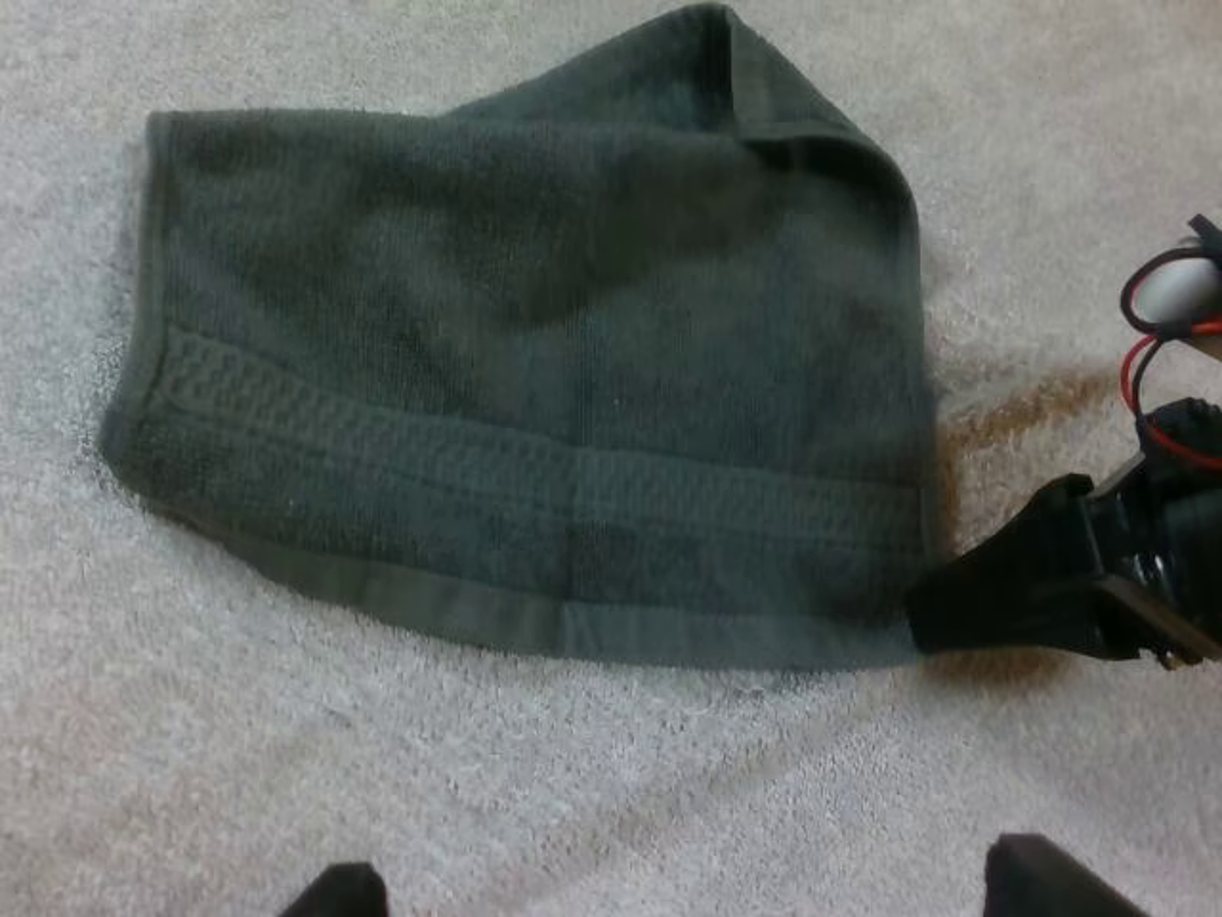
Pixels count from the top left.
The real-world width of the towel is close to 26.4 centimetres.
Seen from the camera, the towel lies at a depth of 37.2 centimetres.
